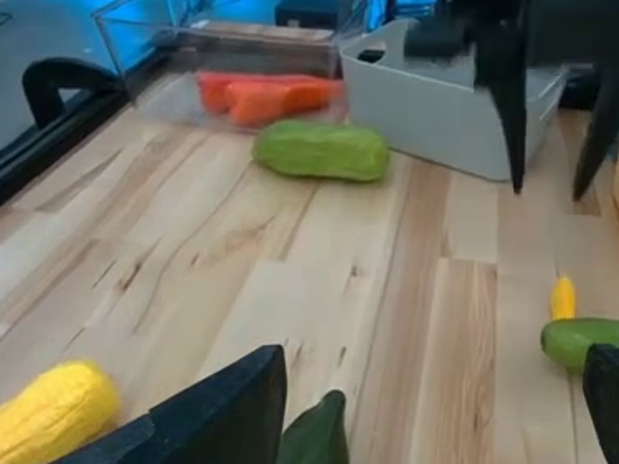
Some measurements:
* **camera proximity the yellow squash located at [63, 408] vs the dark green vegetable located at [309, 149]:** yellow squash
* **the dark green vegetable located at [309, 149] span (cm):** 11.9
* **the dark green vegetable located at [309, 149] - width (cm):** 4.6
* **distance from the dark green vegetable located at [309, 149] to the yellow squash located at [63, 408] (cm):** 28.0
